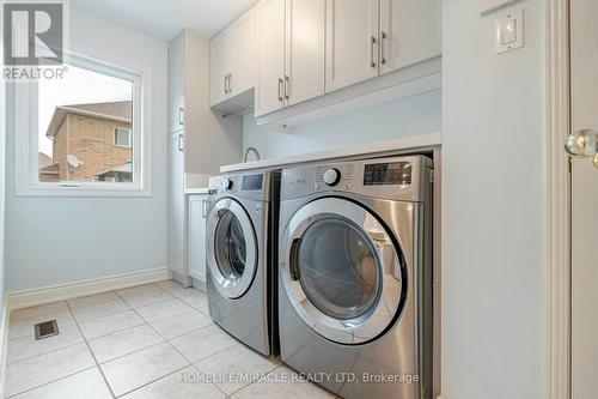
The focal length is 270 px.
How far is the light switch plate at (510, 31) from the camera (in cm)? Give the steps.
Opposite edges: (509, 11), (509, 51)
Actual size ≈ 11.1 cm
Apparent size = 51 - 11 = 40 px
Distance = focal length * actual size / apparent size = 270 * 11.1 / 40 = 74.9 cm
